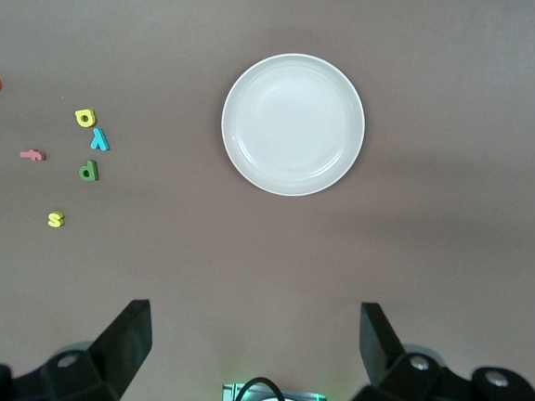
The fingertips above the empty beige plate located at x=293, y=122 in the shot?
No.
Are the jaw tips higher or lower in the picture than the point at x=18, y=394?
In the picture, the jaw tips appear higher than the point at x=18, y=394.
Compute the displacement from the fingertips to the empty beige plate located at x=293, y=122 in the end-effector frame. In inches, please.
Approximately 1.1in right, 3.9in up and 14.5in forward.
